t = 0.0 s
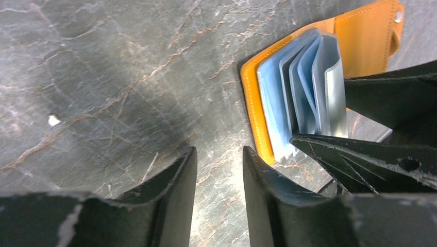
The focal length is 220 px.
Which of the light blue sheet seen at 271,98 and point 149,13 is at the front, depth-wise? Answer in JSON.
{"estimate": "point 149,13"}
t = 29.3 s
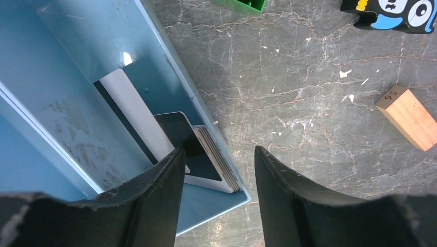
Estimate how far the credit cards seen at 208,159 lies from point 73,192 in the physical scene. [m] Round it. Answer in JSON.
{"estimate_m": 0.13}
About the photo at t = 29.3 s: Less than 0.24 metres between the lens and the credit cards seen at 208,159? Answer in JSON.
{"estimate": true}
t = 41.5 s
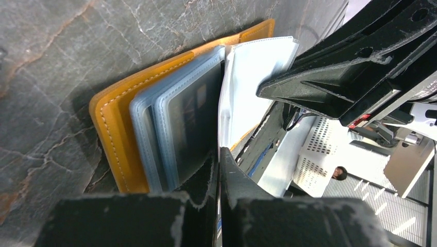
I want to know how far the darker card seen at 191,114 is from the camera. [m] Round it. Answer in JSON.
{"estimate_m": 0.11}
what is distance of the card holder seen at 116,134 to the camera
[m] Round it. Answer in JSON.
{"estimate_m": 0.08}
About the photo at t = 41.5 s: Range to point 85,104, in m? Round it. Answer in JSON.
{"estimate_m": 0.08}
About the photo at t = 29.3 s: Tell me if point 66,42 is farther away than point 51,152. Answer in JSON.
{"estimate": false}
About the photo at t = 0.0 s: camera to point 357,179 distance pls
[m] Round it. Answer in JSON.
{"estimate_m": 0.17}
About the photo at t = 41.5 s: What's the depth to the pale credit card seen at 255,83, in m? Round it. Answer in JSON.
{"estimate_m": 0.17}
